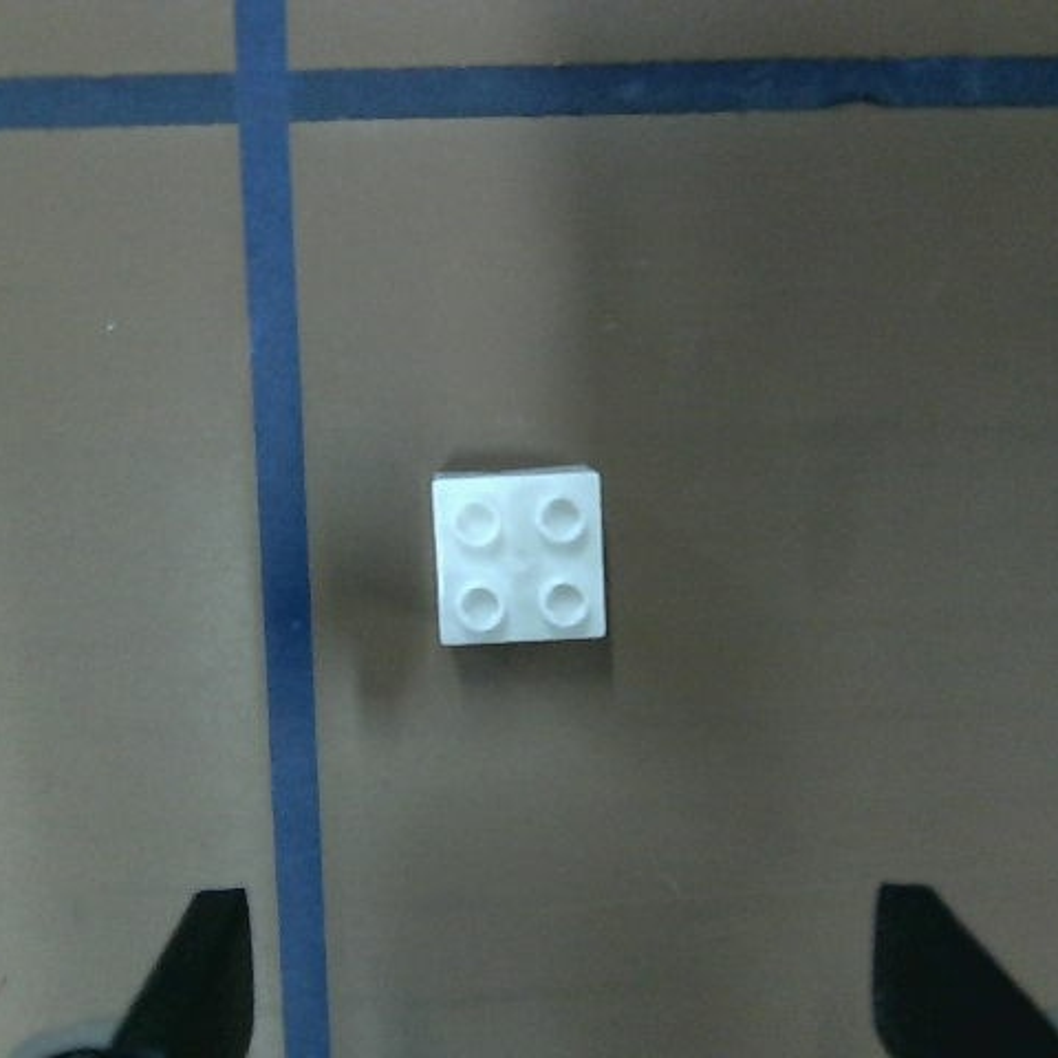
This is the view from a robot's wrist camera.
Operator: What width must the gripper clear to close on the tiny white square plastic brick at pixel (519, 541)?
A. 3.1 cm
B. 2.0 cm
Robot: A
